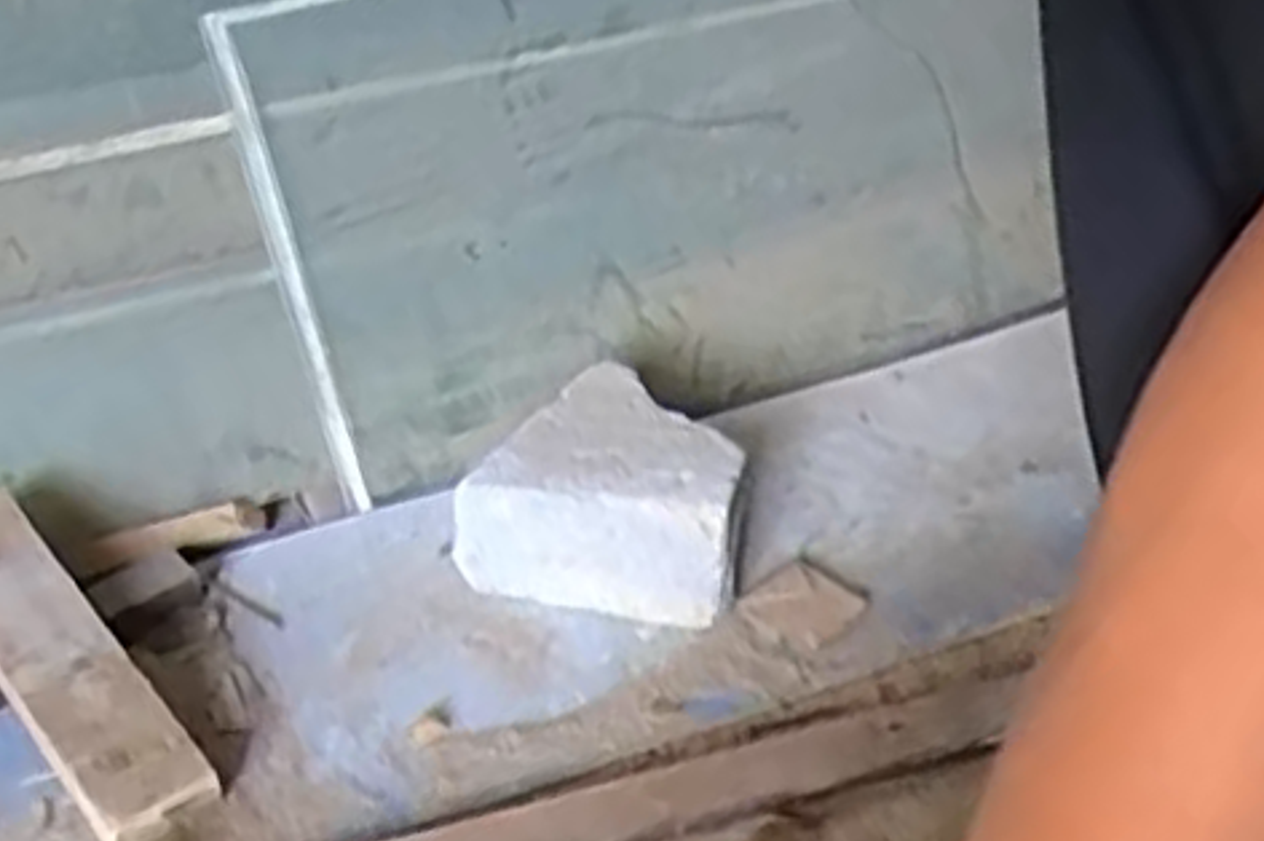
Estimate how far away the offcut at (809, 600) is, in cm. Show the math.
Endpoints: (768, 575), (838, 638)
Physical size ≈ 4.6 cm
Apparent size = √((838 - 768)² + (638 - 575)²) = 94 px
Focal length ≈ 1520 px
Depth = focal length × physical size / apparent size = 1520 × 4.6 / 94 = 74.4 cm
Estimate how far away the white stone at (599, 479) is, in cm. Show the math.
Endpoints: (453, 490), (742, 490)
Physical size ≈ 14.6 cm
Apparent size = 742 - 453 = 289 px
Depth = focal length × physical size / apparent size = 1520 × 14.6 / 289 = 76.8 cm
